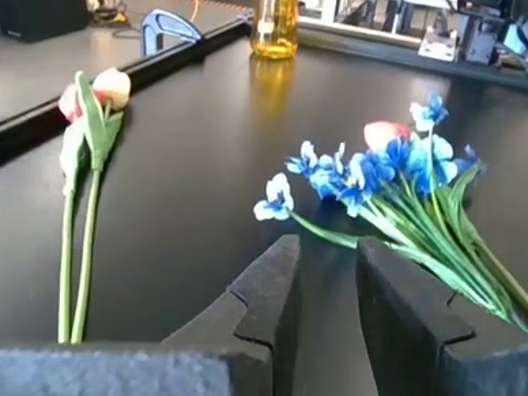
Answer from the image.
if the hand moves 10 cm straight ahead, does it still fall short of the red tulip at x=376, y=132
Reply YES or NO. YES
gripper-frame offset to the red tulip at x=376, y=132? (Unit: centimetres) right 6.2 cm, then down 3.6 cm, then forward 28.5 cm
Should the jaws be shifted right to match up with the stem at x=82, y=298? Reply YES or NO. NO
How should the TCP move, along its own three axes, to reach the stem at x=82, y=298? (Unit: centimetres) left 12.3 cm, then down 8.4 cm, then forward 10.3 cm
